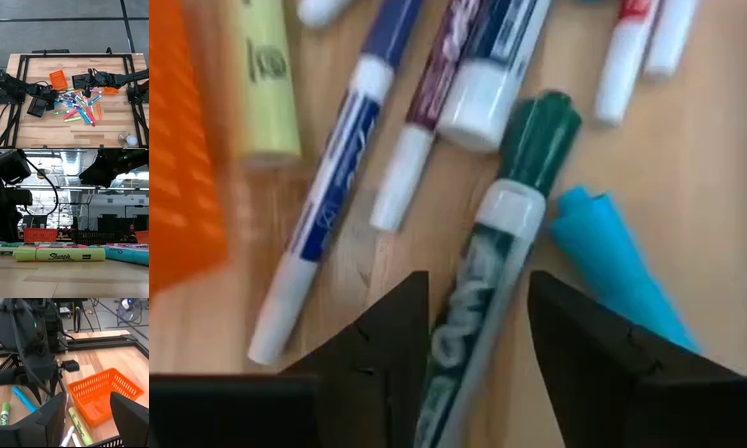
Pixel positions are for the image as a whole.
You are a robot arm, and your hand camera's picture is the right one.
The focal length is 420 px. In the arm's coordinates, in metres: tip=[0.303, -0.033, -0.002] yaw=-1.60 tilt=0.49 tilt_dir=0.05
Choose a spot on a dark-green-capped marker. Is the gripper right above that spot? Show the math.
Dark-green-capped marker: pixel (525, 158)
Where the gripper would land: (482, 292)
Error right in the picture ≈ 0.012 m
Error up in the picture ≈ 0.035 m
Picture right, in the arm's axes = (cos(yaw), sin(yaw)) = (cos(-1.60), sin(-1.60)) = (-0.029, -1.000)
Picture up, in the arm's axes = (-sin(yaw), cos(yaw)) = (1.000, -0.029)
Move = error right × picture right + error up × picture up = 0.012 × (-0.029, -1.000) + 0.035 × (1.000, -0.029) = (0.035, -0.013) m
Goal = tip + move = (0.303, -0.033) + (0.035, -0.013) = (0.338, -0.046) m
Length of the move = √(0.035² + (-0.013)²) = 0.037 m
Lined up (within 0.02 m)? 0.037 ≥ 0.02, so no
